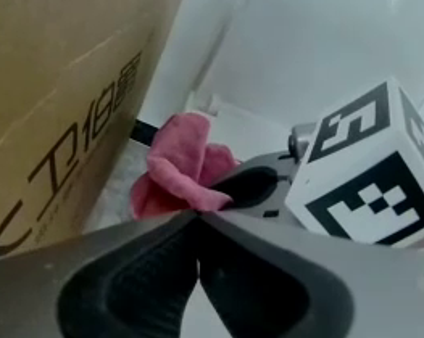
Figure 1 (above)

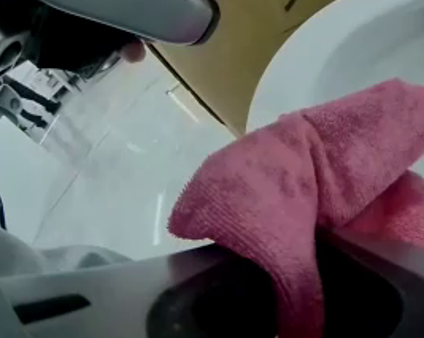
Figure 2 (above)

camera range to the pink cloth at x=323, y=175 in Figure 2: 10.4 centimetres
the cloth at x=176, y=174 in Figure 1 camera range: 20.8 centimetres
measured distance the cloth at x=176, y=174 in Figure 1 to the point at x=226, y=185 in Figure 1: 5.1 centimetres
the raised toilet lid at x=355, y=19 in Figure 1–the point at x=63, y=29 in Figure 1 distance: 35.8 centimetres
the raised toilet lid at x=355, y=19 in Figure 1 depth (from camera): 27.3 centimetres
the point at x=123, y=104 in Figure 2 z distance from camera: 173.8 centimetres
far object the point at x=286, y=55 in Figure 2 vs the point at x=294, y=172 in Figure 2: The point at x=286, y=55 in Figure 2
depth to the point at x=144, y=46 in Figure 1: 31.7 centimetres
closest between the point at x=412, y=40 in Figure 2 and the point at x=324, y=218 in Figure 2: The point at x=324, y=218 in Figure 2
